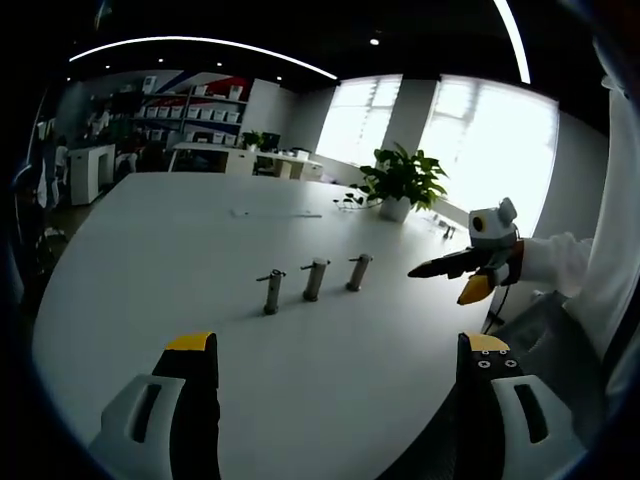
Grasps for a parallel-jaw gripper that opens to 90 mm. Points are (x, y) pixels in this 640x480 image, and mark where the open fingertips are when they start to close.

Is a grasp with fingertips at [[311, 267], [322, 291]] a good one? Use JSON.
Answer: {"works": true}

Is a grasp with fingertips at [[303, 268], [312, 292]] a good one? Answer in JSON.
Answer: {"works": true}

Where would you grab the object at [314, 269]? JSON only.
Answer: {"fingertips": [[300, 275], [328, 284]]}

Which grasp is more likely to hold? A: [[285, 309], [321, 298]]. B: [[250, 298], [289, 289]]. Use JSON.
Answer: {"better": "B", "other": "misses"}

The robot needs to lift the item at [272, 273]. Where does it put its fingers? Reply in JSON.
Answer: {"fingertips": [[259, 309], [285, 280]]}

